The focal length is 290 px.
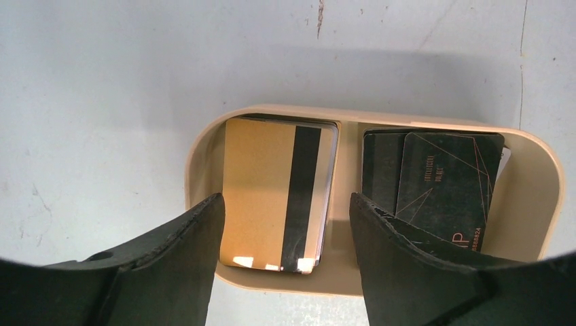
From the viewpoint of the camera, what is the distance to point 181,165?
0.633 feet

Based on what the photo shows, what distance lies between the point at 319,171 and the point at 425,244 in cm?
7.7

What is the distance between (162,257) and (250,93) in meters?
0.124

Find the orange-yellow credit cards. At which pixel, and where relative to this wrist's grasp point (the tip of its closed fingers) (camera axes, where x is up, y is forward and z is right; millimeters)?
[269,183], offset (8, 5, -9)

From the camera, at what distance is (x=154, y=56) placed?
17.5cm

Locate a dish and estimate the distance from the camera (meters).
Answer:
(204,146), 0.151 meters

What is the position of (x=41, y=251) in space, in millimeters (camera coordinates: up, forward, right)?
(-65, 216, -186)

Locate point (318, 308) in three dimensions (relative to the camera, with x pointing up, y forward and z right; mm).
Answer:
(-109, 219, 22)

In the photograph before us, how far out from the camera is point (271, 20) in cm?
16.7

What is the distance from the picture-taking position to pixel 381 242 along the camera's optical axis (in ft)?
0.318

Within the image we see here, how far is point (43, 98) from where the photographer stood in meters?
0.184

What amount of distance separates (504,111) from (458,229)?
7.7cm

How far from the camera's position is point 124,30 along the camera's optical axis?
0.562ft

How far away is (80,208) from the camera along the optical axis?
20.5cm

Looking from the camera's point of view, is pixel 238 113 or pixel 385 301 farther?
pixel 238 113

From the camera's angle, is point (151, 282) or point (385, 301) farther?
point (385, 301)

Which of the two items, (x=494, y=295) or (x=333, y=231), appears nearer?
(x=494, y=295)

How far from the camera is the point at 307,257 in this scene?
0.166 m

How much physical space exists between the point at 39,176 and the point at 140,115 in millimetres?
89
